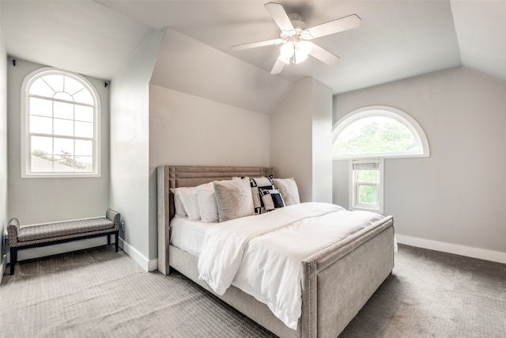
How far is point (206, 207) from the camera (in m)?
2.506
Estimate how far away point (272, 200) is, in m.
2.901
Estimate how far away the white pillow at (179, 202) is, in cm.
275.8
